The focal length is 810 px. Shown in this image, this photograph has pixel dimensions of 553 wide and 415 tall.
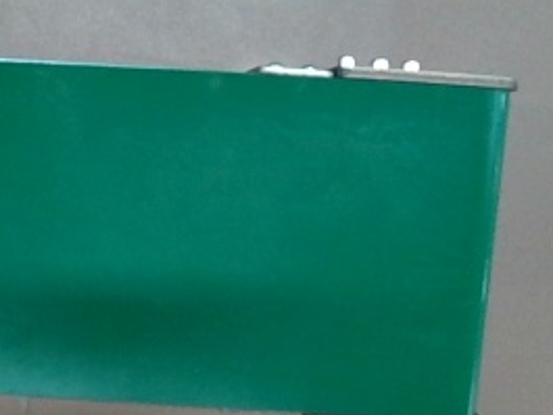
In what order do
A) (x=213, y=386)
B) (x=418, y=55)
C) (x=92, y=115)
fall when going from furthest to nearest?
(x=418, y=55), (x=213, y=386), (x=92, y=115)

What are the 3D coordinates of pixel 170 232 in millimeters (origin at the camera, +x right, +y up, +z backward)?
(-47, -11, -352)

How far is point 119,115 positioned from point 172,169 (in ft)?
0.107

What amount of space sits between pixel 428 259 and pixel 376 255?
0.023 m

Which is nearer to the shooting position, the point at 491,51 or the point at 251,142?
the point at 251,142

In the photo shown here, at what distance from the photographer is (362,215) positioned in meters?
0.367

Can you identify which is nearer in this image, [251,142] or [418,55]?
[251,142]

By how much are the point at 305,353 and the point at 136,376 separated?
76 millimetres

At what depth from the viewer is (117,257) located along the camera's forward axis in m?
0.349

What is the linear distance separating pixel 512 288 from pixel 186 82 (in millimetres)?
217

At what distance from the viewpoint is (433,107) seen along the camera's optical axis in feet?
1.202

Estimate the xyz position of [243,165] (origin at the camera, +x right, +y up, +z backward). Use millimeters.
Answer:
(-15, 18, -355)

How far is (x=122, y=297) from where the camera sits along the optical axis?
0.352 metres

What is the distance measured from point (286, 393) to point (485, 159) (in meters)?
0.135

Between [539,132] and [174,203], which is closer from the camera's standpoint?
[174,203]

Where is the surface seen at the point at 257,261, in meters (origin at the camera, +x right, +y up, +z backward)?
(-0.009, -0.024, -0.361)

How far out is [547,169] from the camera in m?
0.451

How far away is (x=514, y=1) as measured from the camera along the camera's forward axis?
438mm

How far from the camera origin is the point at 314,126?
0.358 metres

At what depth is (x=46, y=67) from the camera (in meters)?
0.335

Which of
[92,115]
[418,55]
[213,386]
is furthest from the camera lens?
[418,55]

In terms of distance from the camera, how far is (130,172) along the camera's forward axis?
34.6 cm

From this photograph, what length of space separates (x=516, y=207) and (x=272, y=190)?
0.156m
